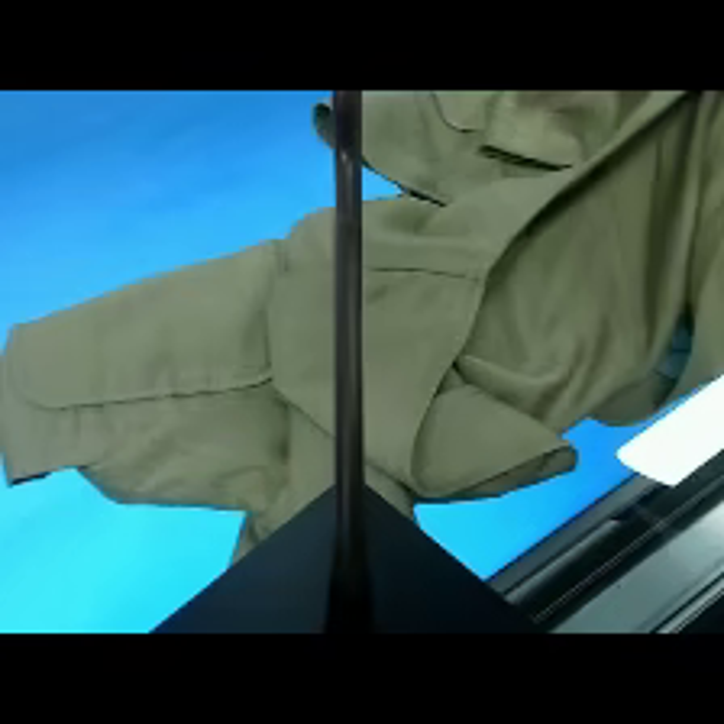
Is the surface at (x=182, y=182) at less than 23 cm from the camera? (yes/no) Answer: No
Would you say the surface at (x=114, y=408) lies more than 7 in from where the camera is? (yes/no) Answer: Yes
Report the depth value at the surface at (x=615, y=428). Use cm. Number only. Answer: 45.2
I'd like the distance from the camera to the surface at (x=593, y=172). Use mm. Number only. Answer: 451
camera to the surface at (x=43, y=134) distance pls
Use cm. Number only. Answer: 48.7
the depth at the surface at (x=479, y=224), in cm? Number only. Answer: 43.6
